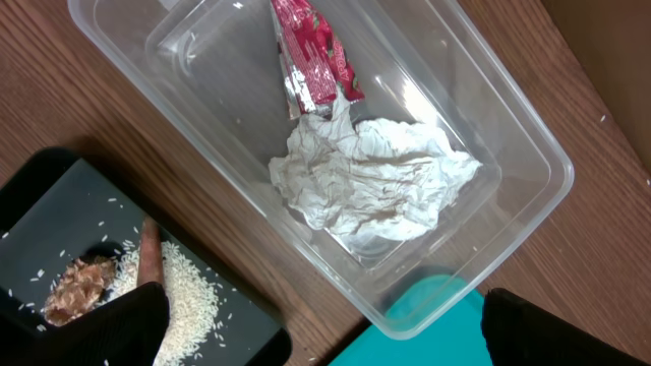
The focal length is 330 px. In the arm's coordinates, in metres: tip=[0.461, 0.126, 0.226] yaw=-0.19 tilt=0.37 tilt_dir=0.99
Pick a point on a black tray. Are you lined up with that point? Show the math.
Black tray: at (55, 204)
Going straight down, the gripper lands at: (293, 199)
Error right in the picture: about -0.211 m
Error up in the picture: about -0.009 m
Picture right, in the arm's axes = (cos(yaw), sin(yaw)) = (cos(-0.19), sin(-0.19)) = (0.982, -0.189)
Picture up, in the arm's axes = (-sin(yaw), cos(yaw)) = (0.189, 0.982)
Move = error right * picture right + error up * picture up = -0.211 * (0.982, -0.189) + (-0.009) * (0.189, 0.982) = (-0.209, 0.031) m
Goal = tip + move = (0.461, 0.126) + (-0.209, 0.031) = (0.252, 0.157) m
Distance to move = sqrt((-0.209)^2 + 0.031^2) = 0.211 m
Lined up (within 0.02 m)? 0.211 >= 0.02, so no
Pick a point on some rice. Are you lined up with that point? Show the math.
Rice: at (188, 289)
Going straight down, the gripper lands at: (293, 199)
Error right in the picture: about -0.099 m
Error up in the picture: about -0.093 m
Picture right, in the arm's axes = (cos(yaw), sin(yaw)) = (cos(-0.19), sin(-0.19)) = (0.982, -0.189)
Picture up, in the arm's axes = (-sin(yaw), cos(yaw)) = (0.189, 0.982)
Move = error right * picture right + error up * picture up = -0.099 * (0.982, -0.189) + (-0.093) * (0.189, 0.982) = (-0.115, -0.073) m
Goal = tip + move = (0.461, 0.126) + (-0.115, -0.073) = (0.346, 0.053) m
Distance to move = sqrt((-0.115)^2 + (-0.073)^2) = 0.136 m
Lined up (within 0.02 m)? 0.136 >= 0.02, so no
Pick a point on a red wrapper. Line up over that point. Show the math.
Red wrapper: at (317, 69)
Going straight down, the gripper lands at: (293, 199)
Error right in the picture: about 0.019 m
Error up in the picture: about 0.107 m
Picture right, in the arm's axes = (cos(yaw), sin(yaw)) = (cos(-0.19), sin(-0.19)) = (0.982, -0.189)
Picture up, in the arm's axes = (-sin(yaw), cos(yaw)) = (0.189, 0.982)
Move = error right * picture right + error up * picture up = 0.019 * (0.982, -0.189) + 0.107 * (0.189, 0.982) = (0.039, 0.101) m
Goal = tip + move = (0.461, 0.126) + (0.039, 0.101) = (0.500, 0.227) m
Distance to move = sqrt(0.039^2 + 0.101^2) = 0.108 m
Already lined up (within 0.02 m)? 0.108 >= 0.02, so no
